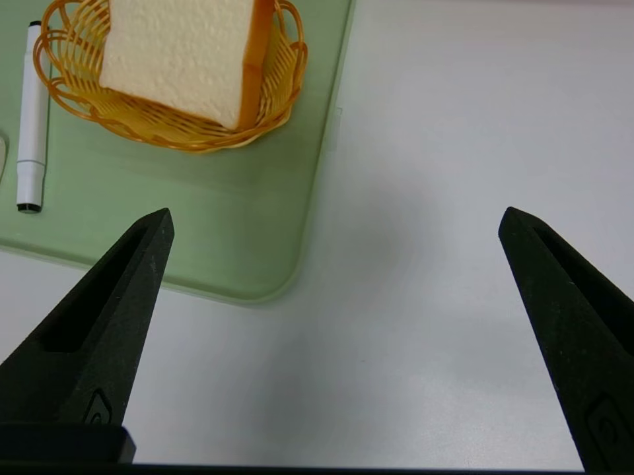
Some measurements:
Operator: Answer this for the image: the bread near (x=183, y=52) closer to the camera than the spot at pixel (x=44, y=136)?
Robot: yes
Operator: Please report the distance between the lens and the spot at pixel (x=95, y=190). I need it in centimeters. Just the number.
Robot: 30.5
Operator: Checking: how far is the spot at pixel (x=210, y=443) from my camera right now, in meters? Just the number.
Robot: 0.266
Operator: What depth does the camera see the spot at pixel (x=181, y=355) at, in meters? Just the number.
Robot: 0.278
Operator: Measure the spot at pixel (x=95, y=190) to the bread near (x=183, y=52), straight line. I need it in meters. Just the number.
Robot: 0.124
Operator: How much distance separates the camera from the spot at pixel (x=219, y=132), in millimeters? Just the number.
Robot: 273
